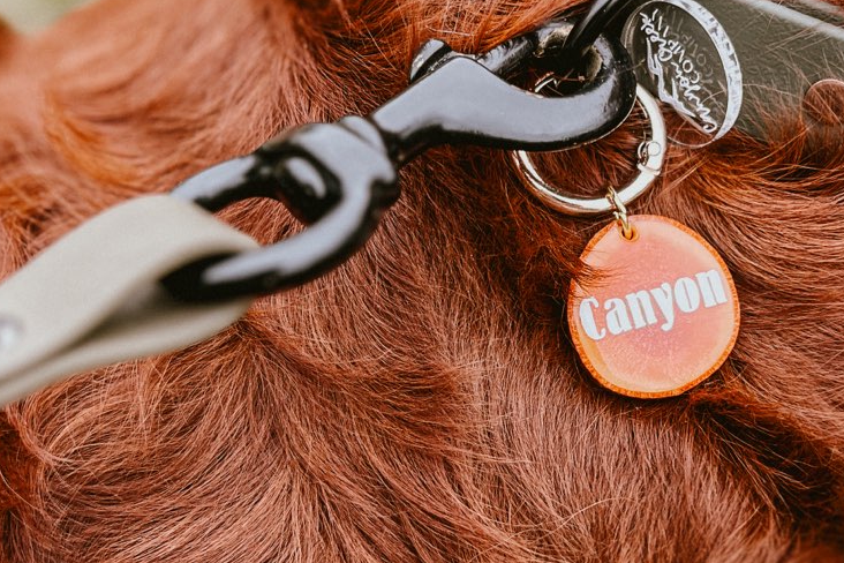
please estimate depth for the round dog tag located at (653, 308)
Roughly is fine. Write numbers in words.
Three hundred seventy-seven millimetres.
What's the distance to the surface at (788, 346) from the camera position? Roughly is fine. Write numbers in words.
Three hundred eighty-five millimetres.
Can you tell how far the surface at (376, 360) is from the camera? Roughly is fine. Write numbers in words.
Three hundred seventy-seven millimetres.
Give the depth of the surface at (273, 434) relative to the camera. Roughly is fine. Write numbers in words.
Three hundred seventy-seven millimetres.
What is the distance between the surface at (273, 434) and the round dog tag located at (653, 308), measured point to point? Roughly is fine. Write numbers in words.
Seventy-one millimetres.
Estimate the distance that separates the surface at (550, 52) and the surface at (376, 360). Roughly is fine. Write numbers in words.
Sixty-three millimetres.
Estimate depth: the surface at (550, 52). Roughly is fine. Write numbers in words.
Three hundred sixty-nine millimetres.
